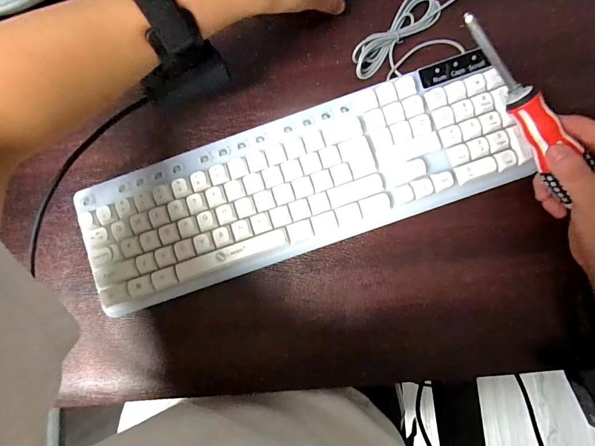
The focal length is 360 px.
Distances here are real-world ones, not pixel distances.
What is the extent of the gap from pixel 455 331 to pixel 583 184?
158mm

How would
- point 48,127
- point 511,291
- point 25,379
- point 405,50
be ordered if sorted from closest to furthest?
point 25,379 → point 48,127 → point 511,291 → point 405,50

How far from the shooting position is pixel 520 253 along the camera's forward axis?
32.0cm

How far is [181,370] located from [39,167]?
25.2cm

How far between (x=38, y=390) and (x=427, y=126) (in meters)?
0.358

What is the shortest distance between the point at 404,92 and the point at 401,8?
9.5cm

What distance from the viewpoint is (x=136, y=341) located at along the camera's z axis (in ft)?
1.121

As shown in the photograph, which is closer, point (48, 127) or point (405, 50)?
point (48, 127)

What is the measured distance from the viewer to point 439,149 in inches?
12.93

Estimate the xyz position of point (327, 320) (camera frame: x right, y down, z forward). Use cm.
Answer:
(2.8, 9.2, 33.6)

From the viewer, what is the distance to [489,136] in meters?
0.324

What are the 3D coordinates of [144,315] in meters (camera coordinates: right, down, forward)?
(-0.146, 0.089, 0.340)

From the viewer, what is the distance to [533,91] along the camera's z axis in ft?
0.891

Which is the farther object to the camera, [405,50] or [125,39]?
[405,50]

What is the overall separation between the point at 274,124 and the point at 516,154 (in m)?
0.224

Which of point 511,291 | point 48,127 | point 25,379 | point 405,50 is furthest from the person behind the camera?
point 405,50

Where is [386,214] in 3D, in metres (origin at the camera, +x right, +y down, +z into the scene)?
(0.082, -0.008, 0.327)

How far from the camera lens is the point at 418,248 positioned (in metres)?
0.335

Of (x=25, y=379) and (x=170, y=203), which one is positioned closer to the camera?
(x=25, y=379)

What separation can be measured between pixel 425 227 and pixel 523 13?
247 millimetres

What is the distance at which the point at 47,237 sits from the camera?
1.193ft

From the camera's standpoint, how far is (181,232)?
33.0 cm

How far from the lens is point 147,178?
1.134 ft
